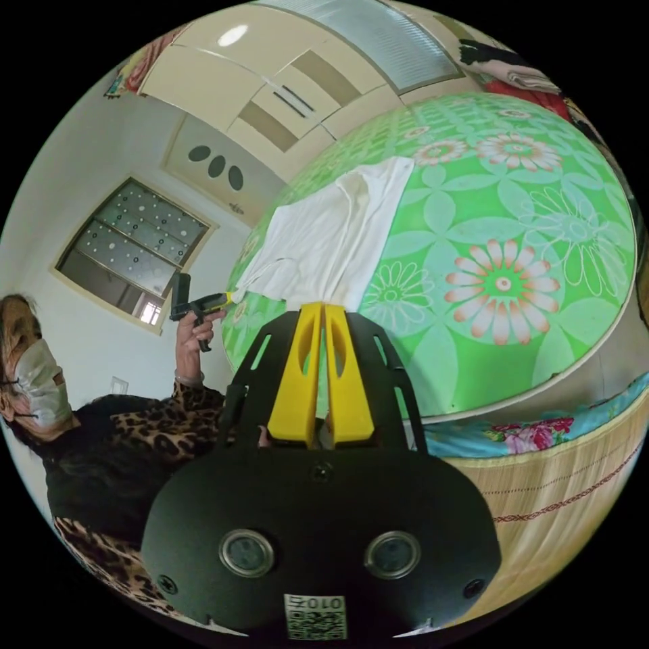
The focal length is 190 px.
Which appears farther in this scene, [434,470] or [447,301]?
[447,301]

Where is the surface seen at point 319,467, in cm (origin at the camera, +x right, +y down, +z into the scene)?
(-0.2, 3.9, 4.7)

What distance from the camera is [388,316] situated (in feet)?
0.468

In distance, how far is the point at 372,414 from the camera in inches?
2.61

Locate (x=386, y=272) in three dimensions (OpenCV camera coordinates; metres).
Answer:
(0.053, -0.054, 0.160)

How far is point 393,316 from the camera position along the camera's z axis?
0.460ft

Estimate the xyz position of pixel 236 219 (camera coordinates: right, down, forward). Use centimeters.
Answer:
(-116.4, -145.9, 204.3)

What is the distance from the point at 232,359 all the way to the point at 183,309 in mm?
174

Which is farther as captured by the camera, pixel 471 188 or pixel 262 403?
pixel 471 188

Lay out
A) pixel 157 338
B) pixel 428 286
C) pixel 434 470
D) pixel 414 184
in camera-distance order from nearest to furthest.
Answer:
pixel 434 470, pixel 428 286, pixel 414 184, pixel 157 338

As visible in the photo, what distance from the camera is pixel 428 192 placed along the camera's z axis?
15.6 centimetres

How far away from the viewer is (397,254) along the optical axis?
0.158m

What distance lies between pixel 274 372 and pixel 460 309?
11.8 cm

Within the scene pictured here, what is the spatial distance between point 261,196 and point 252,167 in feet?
1.186

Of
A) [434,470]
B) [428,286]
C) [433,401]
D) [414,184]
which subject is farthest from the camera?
[414,184]

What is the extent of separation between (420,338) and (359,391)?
0.071 m

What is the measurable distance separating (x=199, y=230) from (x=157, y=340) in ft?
4.404

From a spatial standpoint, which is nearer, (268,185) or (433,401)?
(433,401)

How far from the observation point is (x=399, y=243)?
0.160m

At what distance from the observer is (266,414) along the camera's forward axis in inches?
2.56

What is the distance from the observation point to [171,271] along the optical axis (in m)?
1.569

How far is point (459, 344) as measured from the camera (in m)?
0.100

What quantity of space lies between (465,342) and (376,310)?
0.075 meters
